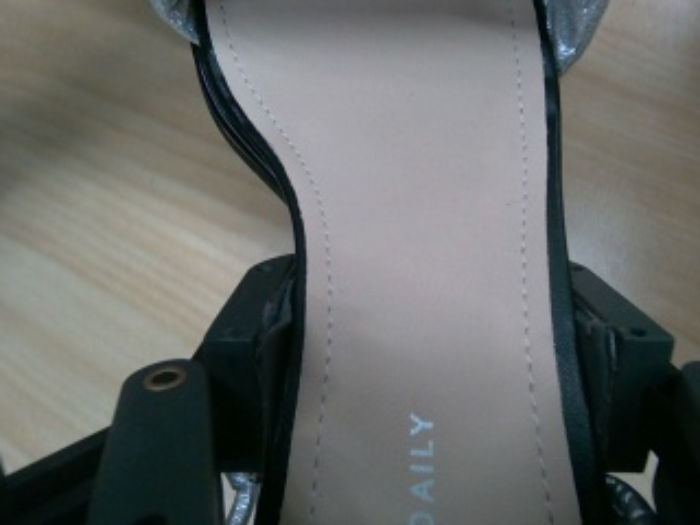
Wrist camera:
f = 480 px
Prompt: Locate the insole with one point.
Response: (425, 219)

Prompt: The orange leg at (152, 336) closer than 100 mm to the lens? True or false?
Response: I don't see the orange leg anywhere in the frame.

